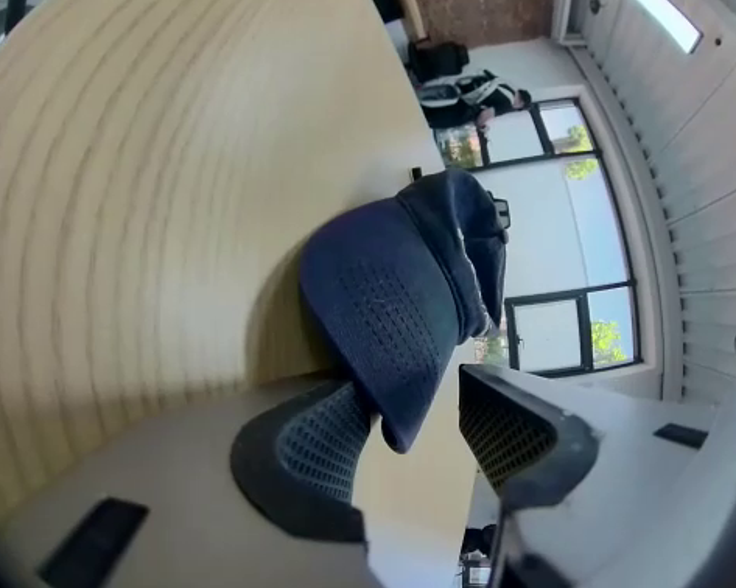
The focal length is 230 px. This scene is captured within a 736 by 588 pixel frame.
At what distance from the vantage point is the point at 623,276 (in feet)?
5.578

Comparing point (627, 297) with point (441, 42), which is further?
point (441, 42)

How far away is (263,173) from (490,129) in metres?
3.481

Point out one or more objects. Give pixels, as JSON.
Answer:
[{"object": "cap", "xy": [394, 307]}]

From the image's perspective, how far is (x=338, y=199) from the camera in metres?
0.128

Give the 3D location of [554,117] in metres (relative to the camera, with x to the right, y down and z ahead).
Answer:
(2.388, -2.266, 1.922)

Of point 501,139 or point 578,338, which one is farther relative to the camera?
point 501,139

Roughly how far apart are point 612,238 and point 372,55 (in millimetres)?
3153

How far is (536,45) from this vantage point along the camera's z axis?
64.25 inches

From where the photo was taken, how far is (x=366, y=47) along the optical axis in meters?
0.159

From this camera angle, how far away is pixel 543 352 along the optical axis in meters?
2.169

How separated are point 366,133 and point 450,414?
0.425 meters

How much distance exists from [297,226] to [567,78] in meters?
3.919

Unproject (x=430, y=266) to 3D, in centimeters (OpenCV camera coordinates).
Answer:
(3.3, -1.4, 12.2)

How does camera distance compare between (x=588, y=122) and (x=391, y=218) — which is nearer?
(x=391, y=218)

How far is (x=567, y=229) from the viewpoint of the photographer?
2.001m

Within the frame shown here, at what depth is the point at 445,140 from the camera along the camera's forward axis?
2.639 metres

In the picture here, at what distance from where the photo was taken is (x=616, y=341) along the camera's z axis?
5.762ft
